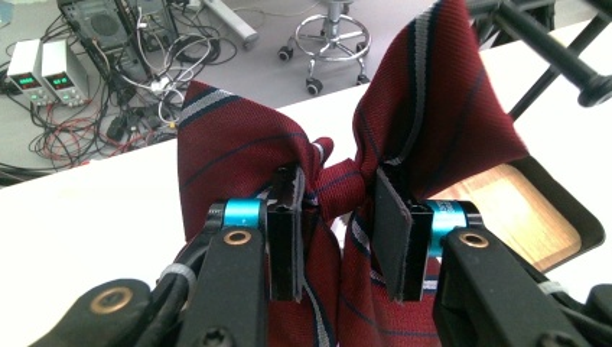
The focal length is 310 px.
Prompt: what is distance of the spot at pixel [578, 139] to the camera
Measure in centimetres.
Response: 33.7 cm

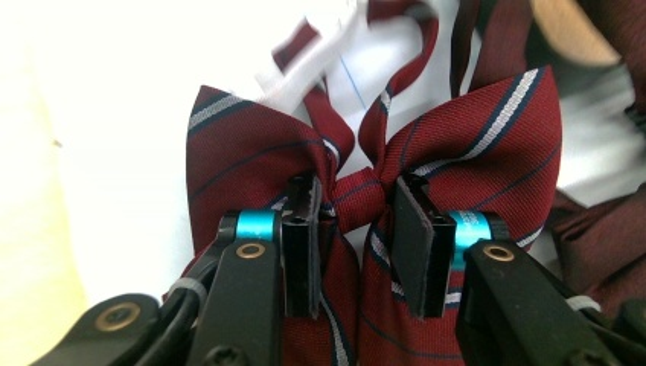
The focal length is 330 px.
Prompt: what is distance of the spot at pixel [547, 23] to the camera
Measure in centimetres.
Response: 11.3 cm

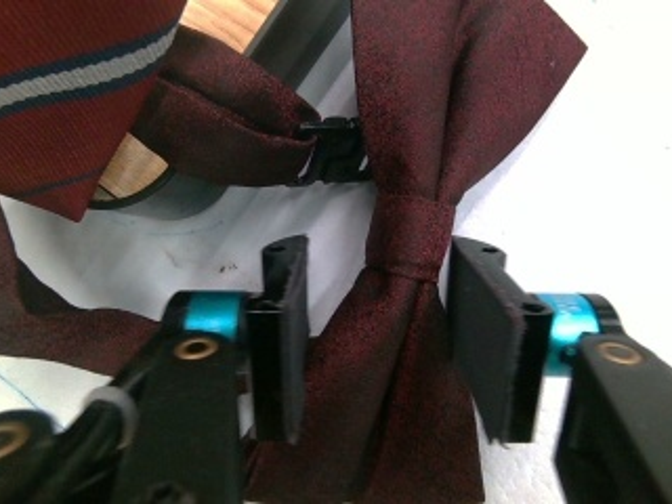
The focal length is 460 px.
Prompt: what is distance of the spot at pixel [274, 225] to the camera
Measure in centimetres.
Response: 11.9 cm

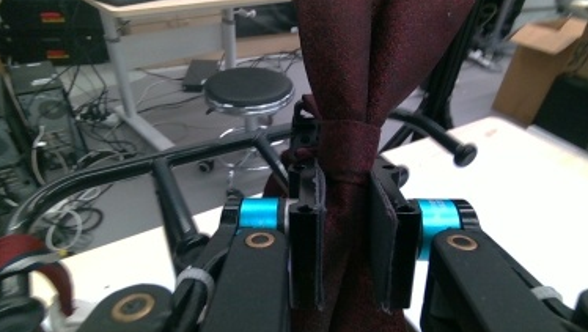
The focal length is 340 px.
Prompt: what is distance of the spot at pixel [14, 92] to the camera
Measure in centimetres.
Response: 124.9 cm

